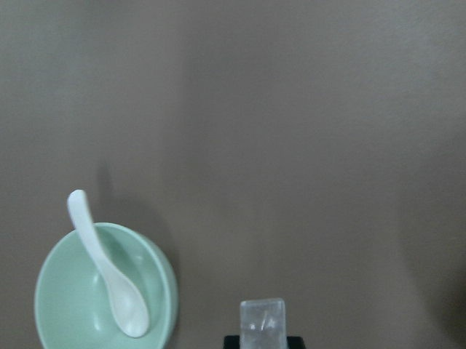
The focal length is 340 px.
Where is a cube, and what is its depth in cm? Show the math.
Position in the image: (262, 320)
Opposite edges: (240, 323), (285, 323)
Size in the image = 285 - 240 = 45 px
True size ≈ 1.9 cm
Depth = focal length · true size / size in the image = 340 · 1.9 / 45 = 14.4 cm
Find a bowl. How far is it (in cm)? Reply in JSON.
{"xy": [66, 291], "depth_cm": 31.6}
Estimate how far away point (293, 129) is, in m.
0.32
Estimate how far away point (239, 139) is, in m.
0.33
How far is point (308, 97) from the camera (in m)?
0.32
